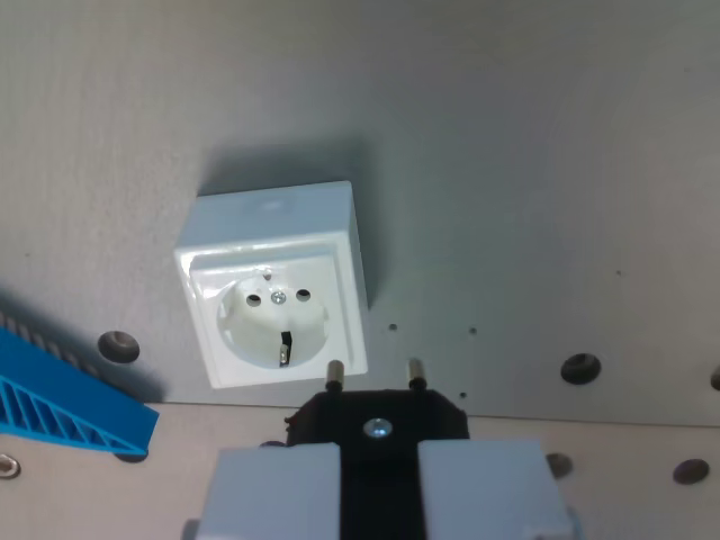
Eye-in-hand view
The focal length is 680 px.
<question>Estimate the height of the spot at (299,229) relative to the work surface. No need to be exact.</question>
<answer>It's 38 millimeters up.</answer>
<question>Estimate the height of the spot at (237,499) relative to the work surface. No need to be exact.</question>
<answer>Its height is 186 millimeters.</answer>
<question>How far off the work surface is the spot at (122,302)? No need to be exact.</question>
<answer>It's 0 millimeters up.</answer>
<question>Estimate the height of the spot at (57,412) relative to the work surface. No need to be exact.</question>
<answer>Its height is 32 millimeters.</answer>
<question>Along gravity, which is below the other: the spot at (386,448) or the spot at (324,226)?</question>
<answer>It's the spot at (324,226).</answer>
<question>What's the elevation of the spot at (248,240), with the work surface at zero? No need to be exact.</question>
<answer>Its height is 42 millimeters.</answer>
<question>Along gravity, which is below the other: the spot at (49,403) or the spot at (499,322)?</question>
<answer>It's the spot at (499,322).</answer>
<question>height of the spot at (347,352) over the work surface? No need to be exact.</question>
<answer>It's 51 millimeters up.</answer>
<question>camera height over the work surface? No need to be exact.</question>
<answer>The camera is at 258 millimeters.</answer>
